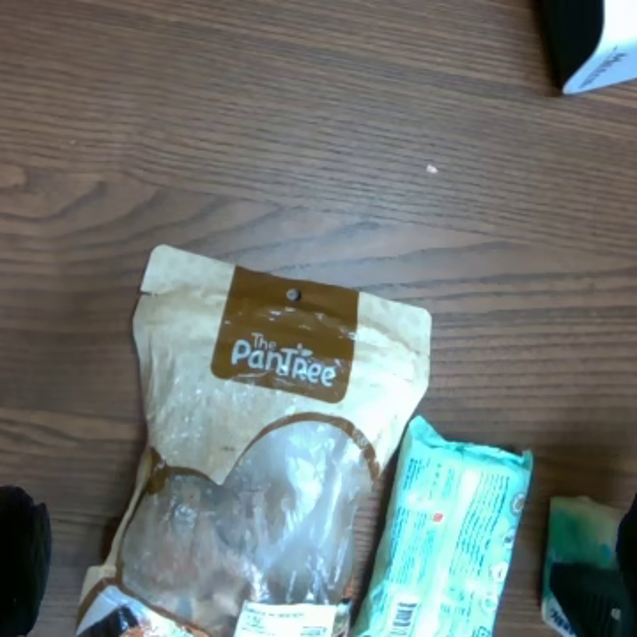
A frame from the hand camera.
Prompt: In the gripper's own frame, what is the left/right and up/down move toward the barcode? Reply in plain English.
Response: I'd say 1.9 inches right and 7.8 inches down.

Prompt: I need the offset from my fingertips to the teal packet near (445, 551) along my own left/right, up/down and forward/back axes. Reply in plain English.
Response: That's 2.8 inches right, 6.9 inches down and 5.9 inches forward.

Prompt: Along the approach direction, how far must the gripper still advance to reach the PanTree snack pouch near (287, 361)? Reply in plain English.
Response: Roughly 7.0 inches.

Prompt: What's the left-right separation from the fingertips to the PanTree snack pouch near (287, 361)? Reply in plain English.
Response: Looks like 0.5 inches left.

